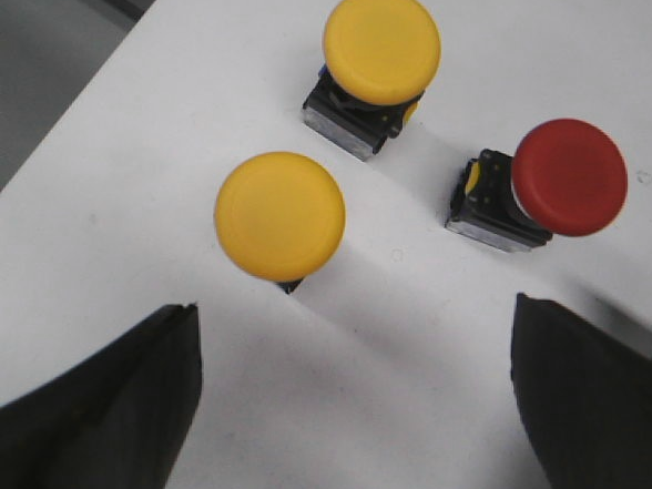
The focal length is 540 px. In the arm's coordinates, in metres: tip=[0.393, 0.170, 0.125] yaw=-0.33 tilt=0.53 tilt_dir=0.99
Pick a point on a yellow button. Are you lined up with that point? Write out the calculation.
Yellow button: at (279, 211)
Going straight down, the gripper lands at: (306, 333)
Offset right in the picture ≈ -0.016 m
Offset up in the picture ≈ 0.040 m
Picture right, in the arm's axes = (cos(yaw), sin(yaw)) = (cos(-0.33), sin(-0.33)) = (0.946, -0.324)
Picture up, in the arm's axes = (-sin(yaw), cos(yaw)) = (0.324, 0.946)
Move = offset right × picture right + offset up × picture up = -0.016 × (0.946, -0.324) + 0.040 × (0.324, 0.946) = (-0.002, 0.043) m
Goal = tip + move = (0.393, 0.170) + (-0.002, 0.043) = (0.391, 0.213) m
Distance to move = √((-0.002)² + 0.043²) = 0.043 m
Lined up (within 0.02 m)? 0.043 ≥ 0.02, so no
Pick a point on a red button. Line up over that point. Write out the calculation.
Red button: at (570, 180)
Going straight down, the gripper lands at: (306, 333)
Offset right in the picture ≈ 0.075 m
Offset up in the picture ≈ 0.055 m
Picture right, in the arm's axes = (cos(yaw), sin(yaw)) = (cos(-0.33), sin(-0.33)) = (0.946, -0.324)
Picture up, in the arm's axes = (-sin(yaw), cos(yaw)) = (0.324, 0.946)
Move = offset right × picture right + offset up × picture up = 0.075 × (0.946, -0.324) + 0.055 × (0.324, 0.946) = (0.089, 0.028) m
Goal = tip + move = (0.393, 0.170) + (0.089, 0.028) = (0.482, 0.198) m
Distance to move = √(0.089² + 0.028²) = 0.093 m
Lined up before the move (within 0.02 m)? 0.093 ≥ 0.02, so no
